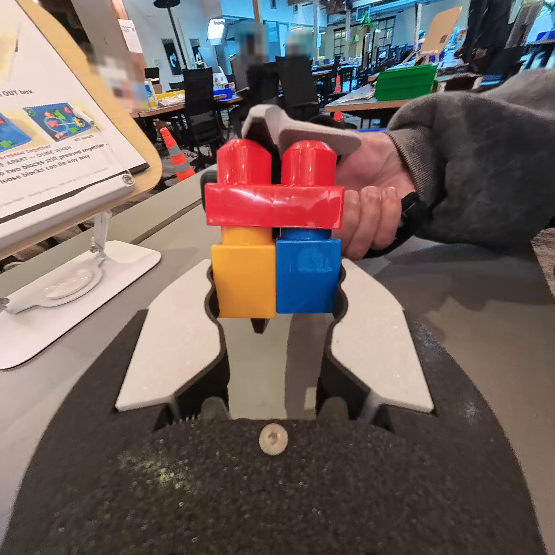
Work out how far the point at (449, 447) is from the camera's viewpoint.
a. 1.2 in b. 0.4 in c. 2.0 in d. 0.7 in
c
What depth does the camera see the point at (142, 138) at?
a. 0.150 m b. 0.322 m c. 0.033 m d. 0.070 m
b
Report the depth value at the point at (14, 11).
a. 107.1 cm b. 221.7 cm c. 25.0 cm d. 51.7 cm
c
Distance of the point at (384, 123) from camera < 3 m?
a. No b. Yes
b
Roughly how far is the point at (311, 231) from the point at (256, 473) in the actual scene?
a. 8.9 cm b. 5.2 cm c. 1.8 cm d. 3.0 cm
a
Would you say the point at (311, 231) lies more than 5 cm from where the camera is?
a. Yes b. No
a
